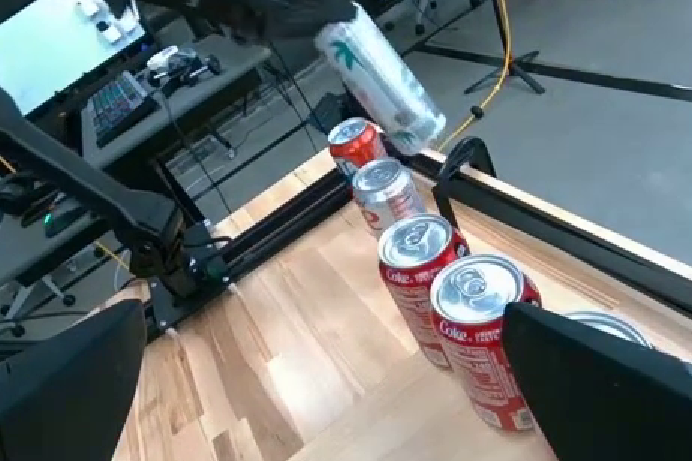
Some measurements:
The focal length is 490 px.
How much lateral travel brings the tool tip in line with the tall silver can at x=352, y=44? Report lengths in cm. Roughly is fine. Right by 5 centimeters.
Along the gripper's pointing direction, how far is the fingertip plane from the red can at x=483, y=282? Report lengths in cm. Roughly is fine. About 17 centimeters.
From the jaws, how far left or right is the red can at x=483, y=282? Report lengths in cm. Roughly is fine. Right by 11 centimeters.
In the eye-in-hand camera, how far vertically is the tall silver can at x=352, y=44 from the gripper's approach line? Report lengths in cm. Roughly is fine. Up by 7 centimeters.
please estimate depth for the tall silver can at x=352, y=44
Report lengths in cm. Roughly is fine. About 46 centimeters.
